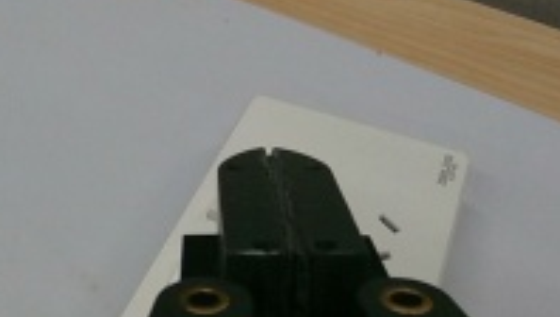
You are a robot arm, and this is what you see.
| spatial distance the spot at pixel (445,171) to the spot at pixel (326,60) (cm) | 9.9 |
| distance from camera to the spot at pixel (57,230) (cm) | 22.9 |
| the spot at pixel (326,60) range from camera (cm) | 30.1 |
